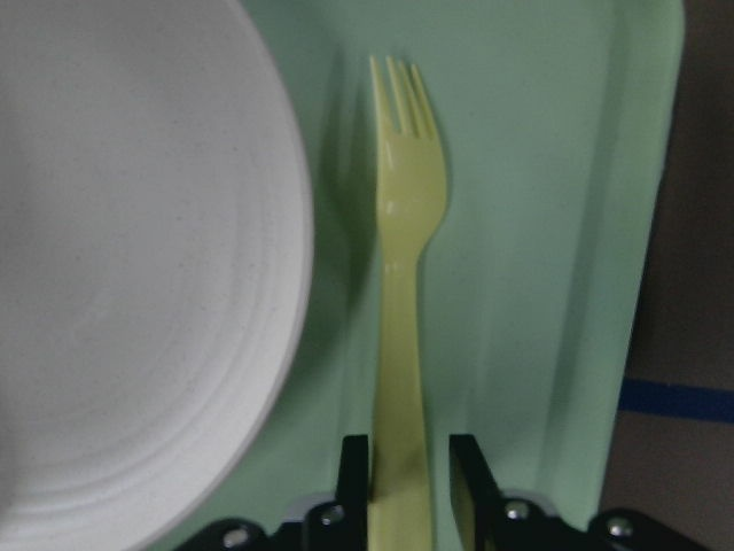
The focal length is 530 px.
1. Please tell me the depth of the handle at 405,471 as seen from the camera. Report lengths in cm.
16.2 cm.
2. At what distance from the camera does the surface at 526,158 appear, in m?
0.157 m.
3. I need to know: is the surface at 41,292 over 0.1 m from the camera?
Yes.
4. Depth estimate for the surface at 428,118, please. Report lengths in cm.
15.7 cm.
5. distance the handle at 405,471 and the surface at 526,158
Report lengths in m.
0.100 m.
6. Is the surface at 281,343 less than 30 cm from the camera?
Yes.
